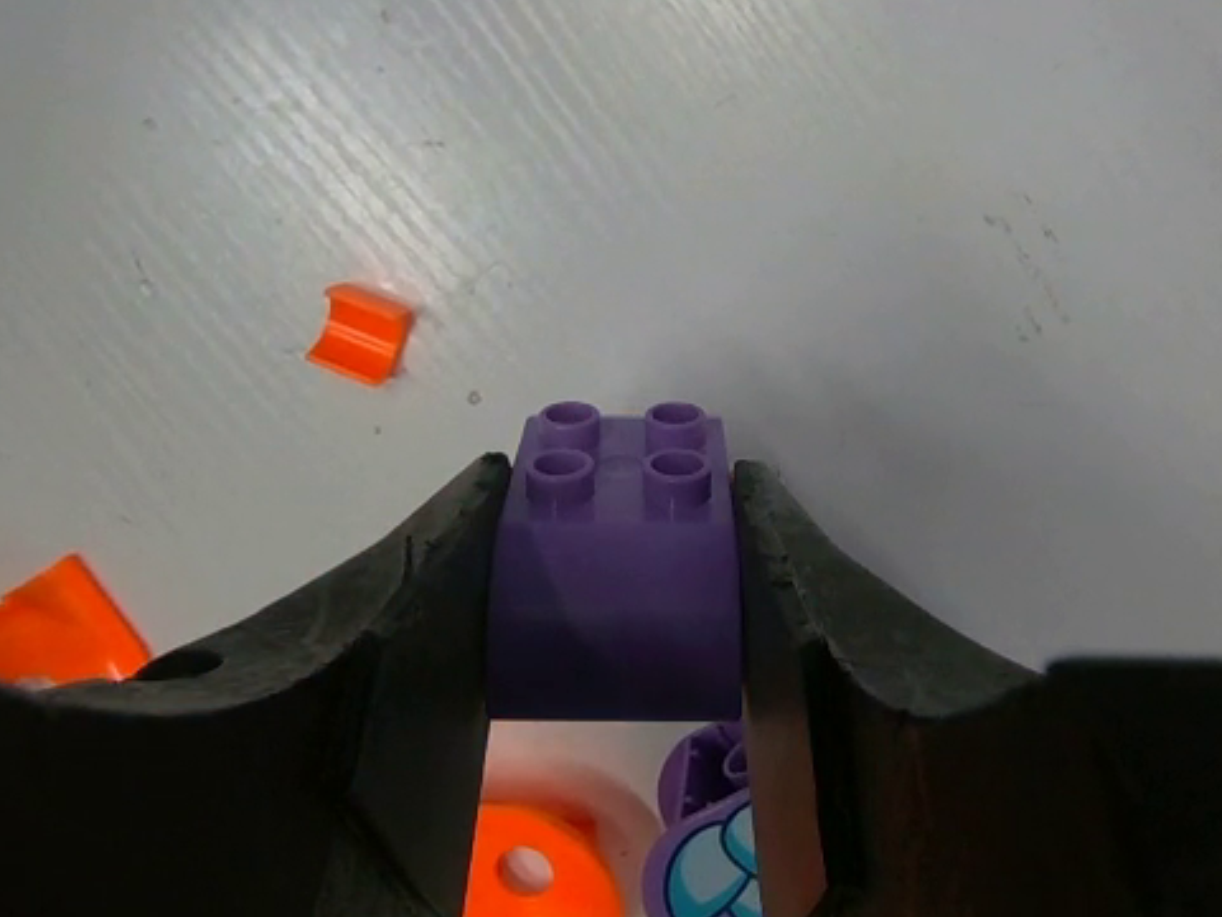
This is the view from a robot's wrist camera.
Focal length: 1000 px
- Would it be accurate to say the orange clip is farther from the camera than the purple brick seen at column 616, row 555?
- Yes.
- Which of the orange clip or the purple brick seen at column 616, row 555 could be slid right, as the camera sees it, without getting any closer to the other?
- The purple brick.
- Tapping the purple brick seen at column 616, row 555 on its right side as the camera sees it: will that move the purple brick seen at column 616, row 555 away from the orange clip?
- No.
